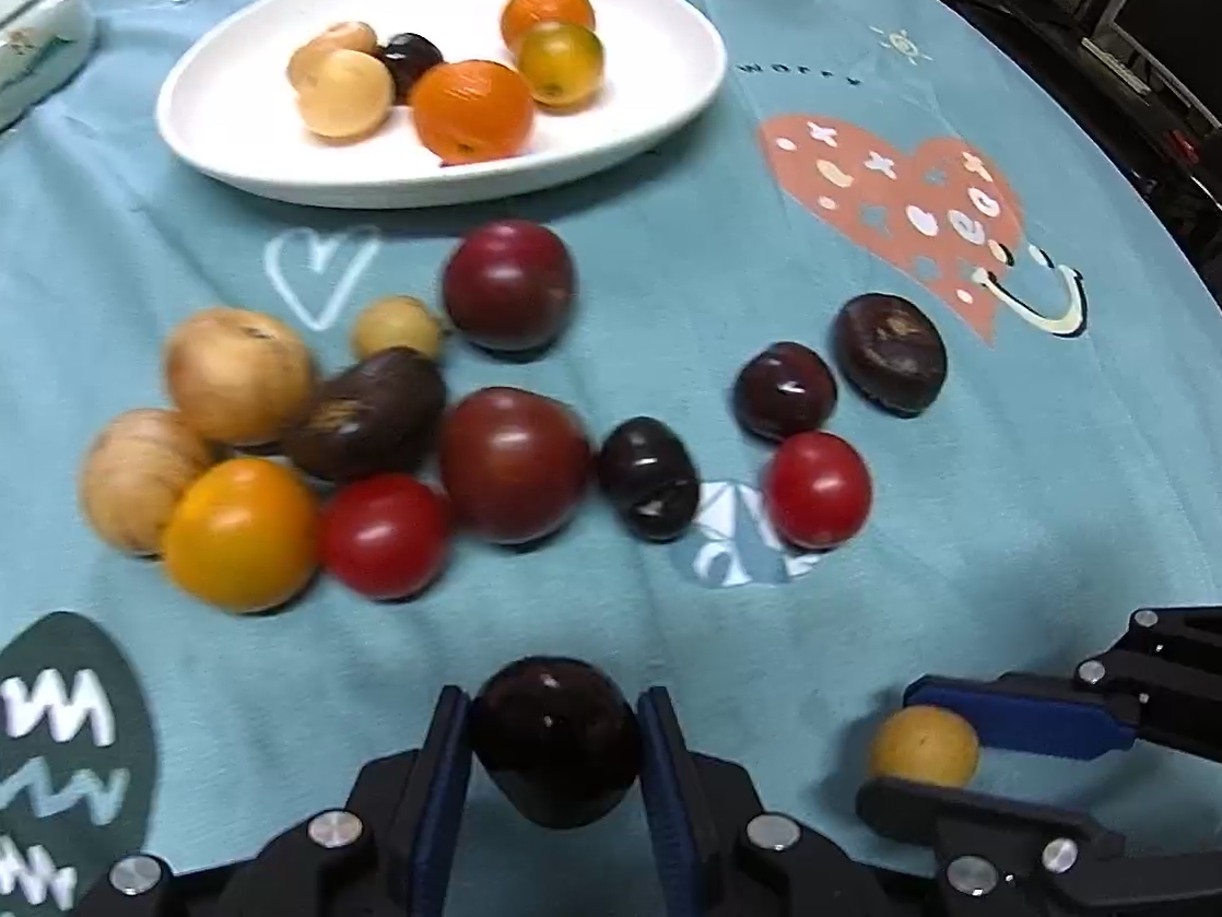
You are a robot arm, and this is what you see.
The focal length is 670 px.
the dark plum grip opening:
27 millimetres
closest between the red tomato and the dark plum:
The dark plum
